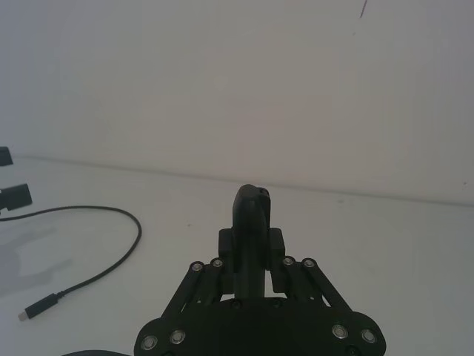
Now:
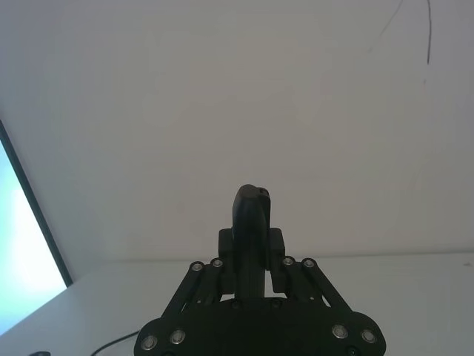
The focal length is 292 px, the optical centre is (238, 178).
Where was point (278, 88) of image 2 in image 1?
out of view
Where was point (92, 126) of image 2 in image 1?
out of view
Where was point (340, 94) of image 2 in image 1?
[285, 14]
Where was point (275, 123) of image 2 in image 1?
[216, 24]
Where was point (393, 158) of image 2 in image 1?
[312, 95]
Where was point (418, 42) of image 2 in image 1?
out of view
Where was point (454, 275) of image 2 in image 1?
[328, 203]
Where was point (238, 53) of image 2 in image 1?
out of view
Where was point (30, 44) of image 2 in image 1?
out of view
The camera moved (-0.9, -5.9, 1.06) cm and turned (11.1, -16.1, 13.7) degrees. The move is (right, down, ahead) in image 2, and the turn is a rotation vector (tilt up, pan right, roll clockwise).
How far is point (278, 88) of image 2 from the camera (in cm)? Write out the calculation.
In image 1: out of view, so can't triangulate
Depth ≈ 45.5 cm
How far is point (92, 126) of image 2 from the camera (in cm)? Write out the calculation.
In image 1: out of view, so can't triangulate
Depth ≈ 55.5 cm
